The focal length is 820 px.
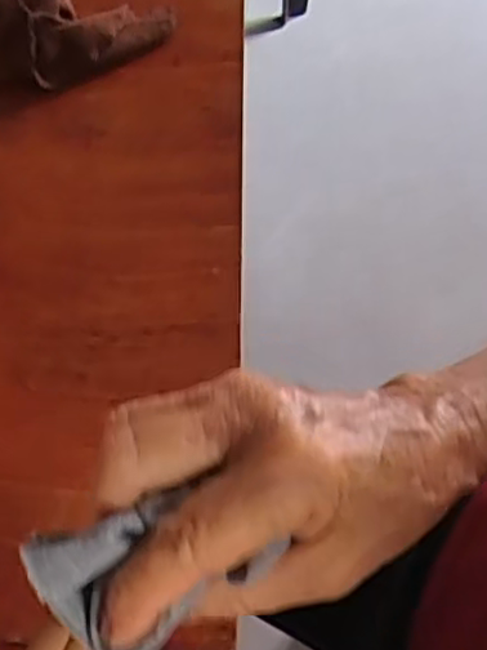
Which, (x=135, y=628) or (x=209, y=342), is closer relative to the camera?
(x=135, y=628)

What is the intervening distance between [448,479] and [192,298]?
0.642 feet

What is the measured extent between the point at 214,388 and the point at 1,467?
165 millimetres

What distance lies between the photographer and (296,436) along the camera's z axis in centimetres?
23.9

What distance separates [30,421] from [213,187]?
168 mm

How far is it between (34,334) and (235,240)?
12.1 centimetres

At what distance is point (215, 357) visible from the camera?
1.397 ft

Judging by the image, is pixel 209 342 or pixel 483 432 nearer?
pixel 483 432

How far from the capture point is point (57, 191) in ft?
1.510

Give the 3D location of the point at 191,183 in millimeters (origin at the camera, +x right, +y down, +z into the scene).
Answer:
(-31, -81, 467)

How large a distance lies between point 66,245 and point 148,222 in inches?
1.89

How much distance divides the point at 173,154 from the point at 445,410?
0.251 metres

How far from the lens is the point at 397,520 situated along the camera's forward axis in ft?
0.842

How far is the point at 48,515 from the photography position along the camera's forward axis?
1.234 feet

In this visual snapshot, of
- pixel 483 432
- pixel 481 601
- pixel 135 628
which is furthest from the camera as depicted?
pixel 481 601

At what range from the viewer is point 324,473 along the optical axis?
0.777 feet

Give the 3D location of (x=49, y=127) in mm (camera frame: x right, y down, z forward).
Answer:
(-115, -118, 475)

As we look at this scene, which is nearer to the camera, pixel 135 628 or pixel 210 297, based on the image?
pixel 135 628

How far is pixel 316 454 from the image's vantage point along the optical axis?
0.238 meters

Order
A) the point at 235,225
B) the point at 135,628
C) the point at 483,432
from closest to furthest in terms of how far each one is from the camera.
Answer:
the point at 135,628, the point at 483,432, the point at 235,225

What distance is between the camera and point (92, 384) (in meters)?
0.408

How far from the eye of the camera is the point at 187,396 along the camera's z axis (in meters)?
0.272

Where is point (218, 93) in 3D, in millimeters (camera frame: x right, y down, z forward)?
(-16, -139, 495)
